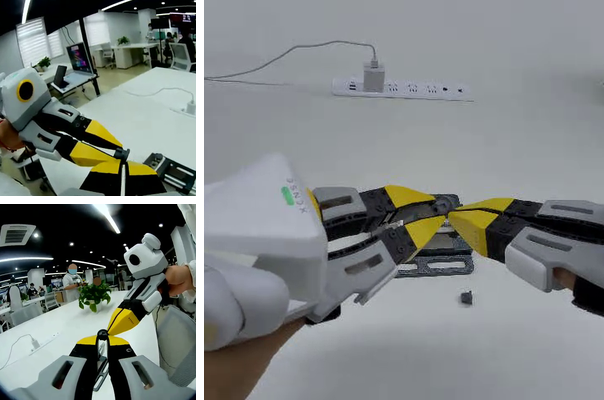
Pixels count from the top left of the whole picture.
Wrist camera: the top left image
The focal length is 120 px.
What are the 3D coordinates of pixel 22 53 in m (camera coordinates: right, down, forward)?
(-2.618, -1.506, 3.494)

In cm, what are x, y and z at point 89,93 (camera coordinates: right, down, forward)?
(-18.0, -8.9, 272.2)

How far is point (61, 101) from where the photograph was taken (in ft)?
9.081

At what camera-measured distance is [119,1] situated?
3668 mm

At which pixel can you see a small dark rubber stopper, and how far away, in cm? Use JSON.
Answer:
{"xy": [122, 154], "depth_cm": 11.8}

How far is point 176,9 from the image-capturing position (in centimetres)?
393.1

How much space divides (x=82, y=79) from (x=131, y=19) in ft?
20.152

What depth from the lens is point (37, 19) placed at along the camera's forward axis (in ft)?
11.046

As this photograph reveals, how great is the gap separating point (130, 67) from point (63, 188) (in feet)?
13.653

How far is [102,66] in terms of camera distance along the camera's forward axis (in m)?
4.595

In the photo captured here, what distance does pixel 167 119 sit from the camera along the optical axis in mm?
451

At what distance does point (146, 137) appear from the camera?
40.5cm

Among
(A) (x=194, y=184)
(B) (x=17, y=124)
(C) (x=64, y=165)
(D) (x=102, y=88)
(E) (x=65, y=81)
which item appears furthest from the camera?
(D) (x=102, y=88)

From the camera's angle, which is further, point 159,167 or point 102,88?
point 102,88

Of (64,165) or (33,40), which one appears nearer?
(64,165)

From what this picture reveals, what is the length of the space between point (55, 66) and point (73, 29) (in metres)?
2.210

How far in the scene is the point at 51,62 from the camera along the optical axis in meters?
4.192

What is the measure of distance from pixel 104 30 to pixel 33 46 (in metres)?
2.990
